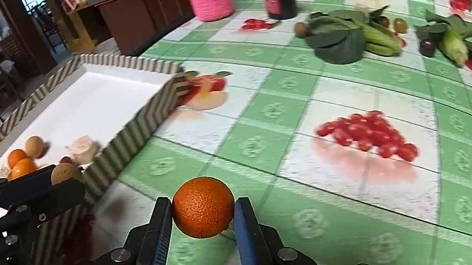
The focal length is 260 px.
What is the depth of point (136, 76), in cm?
33.3
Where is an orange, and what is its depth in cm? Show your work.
Position in the image: (204, 202)
Opposite edges: (203, 177), (203, 237)
Apparent size = 237 - 177 = 60 px
True size ≈ 2.9 cm
Depth = focal length × true size / apparent size = 260 × 2.9 / 60 = 12.6 cm
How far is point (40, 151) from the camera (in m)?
0.281
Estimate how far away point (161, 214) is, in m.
0.104
